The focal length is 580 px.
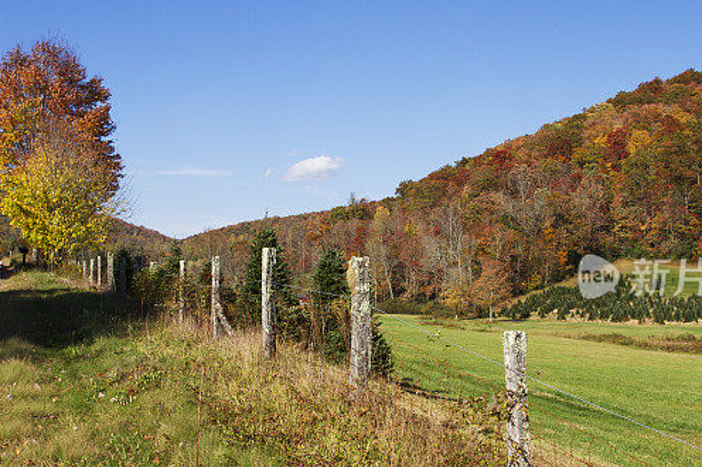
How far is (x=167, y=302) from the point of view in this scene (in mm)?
14841

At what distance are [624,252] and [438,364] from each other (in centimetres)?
6487

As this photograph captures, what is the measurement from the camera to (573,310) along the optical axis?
5200cm

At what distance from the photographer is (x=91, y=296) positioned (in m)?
18.0

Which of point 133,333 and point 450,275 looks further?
point 450,275

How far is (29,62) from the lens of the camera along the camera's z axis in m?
35.0

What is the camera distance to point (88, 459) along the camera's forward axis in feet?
16.2

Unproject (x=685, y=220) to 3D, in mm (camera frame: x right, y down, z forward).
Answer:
(43899, -1495, 78093)

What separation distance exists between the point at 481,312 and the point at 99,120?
141 ft

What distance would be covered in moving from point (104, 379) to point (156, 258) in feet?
102

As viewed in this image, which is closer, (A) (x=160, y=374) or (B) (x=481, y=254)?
(A) (x=160, y=374)

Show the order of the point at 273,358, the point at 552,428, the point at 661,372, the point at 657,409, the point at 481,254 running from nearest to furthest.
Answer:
the point at 273,358 < the point at 552,428 < the point at 657,409 < the point at 661,372 < the point at 481,254

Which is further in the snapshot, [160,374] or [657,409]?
[657,409]

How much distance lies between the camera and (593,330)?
39.6m

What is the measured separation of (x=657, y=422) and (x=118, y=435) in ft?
40.1

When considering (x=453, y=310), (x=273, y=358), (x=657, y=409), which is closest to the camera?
(x=273, y=358)

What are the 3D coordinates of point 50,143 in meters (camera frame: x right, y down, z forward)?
(-14.46, -4.26, 27.43)

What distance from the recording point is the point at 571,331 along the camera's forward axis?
38.6m

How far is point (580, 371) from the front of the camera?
2005 centimetres

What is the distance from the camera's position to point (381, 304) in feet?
248

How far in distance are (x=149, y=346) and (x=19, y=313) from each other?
19.5ft

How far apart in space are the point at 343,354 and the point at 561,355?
1514cm

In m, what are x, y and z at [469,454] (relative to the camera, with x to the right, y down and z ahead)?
(1.00, 1.88, 4.79)
